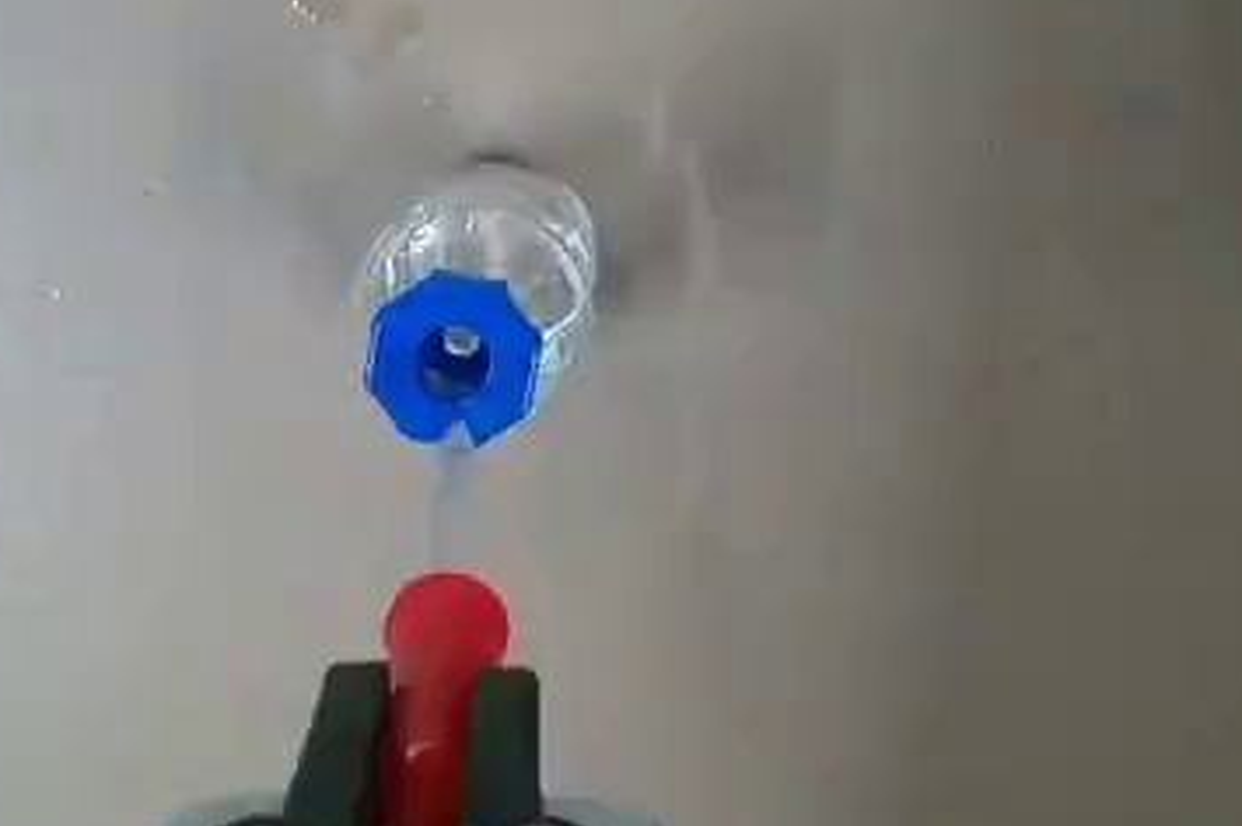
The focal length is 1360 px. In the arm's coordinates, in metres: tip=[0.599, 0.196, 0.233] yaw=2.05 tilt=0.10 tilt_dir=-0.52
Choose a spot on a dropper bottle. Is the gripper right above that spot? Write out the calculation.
Dropper bottle: pixel (477, 306)
Where the gripper would land: (523, 425)
Offset right in the image ~ -0.009 m
Offset up in the image ~ 0.024 m
Image right, in the arm's axes = (cos(yaw), sin(yaw)) = (cos(2.05), sin(2.05)) = (-0.461, 0.887)
Image up, in the arm's axes = (-sin(yaw), cos(yaw)) = (-0.887, -0.461)
Move = offset right * image right + offset up * image up = -0.009 * (-0.461, 0.887) + 0.024 * (-0.887, -0.461) = (-0.017, -0.019) m
Target = tip + move = (0.599, 0.196) + (-0.017, -0.019) = (0.582, 0.177) m
Distance to move = sqrt((-0.017)**2 + (-0.019)**2) = 0.025 m
Lined up (within 0.02 m)? 0.025 >= 0.02, so no
